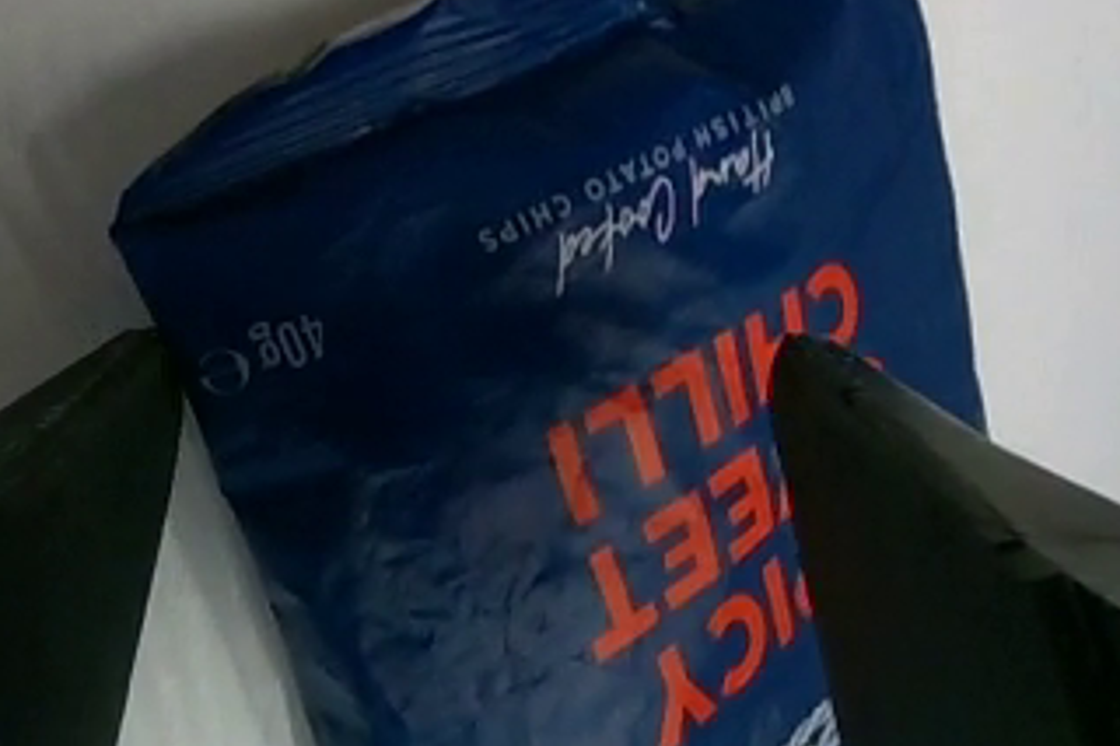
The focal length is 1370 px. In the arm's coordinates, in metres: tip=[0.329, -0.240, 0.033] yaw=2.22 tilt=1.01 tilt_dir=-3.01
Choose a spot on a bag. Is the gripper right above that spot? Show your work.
Bag: at (474, 274)
Where the gripper would land: (458, 373)
Gap right in the image ≈ 0.003 m
Gap up in the image ≈ 0.010 m
Image right, in the arm's axes = (cos(yaw), sin(yaw)) = (cos(2.22), sin(2.22)) = (-0.605, 0.797)
Image up, in the arm's axes = (-sin(yaw), cos(yaw)) = (-0.797, -0.605)
Move = gap right × image right + gap up × image up = 0.003 × (-0.605, 0.797) + 0.010 × (-0.797, -0.605) = (-0.010, -0.004) m
New position = tip + move = (0.329, -0.240) + (-0.010, -0.004) = (0.319, -0.244) m
Distance to move = √((-0.010)² + (-0.004)²) = 0.011 m
Lined up (within 0.02 m)? 0.011 < 0.02, so yes
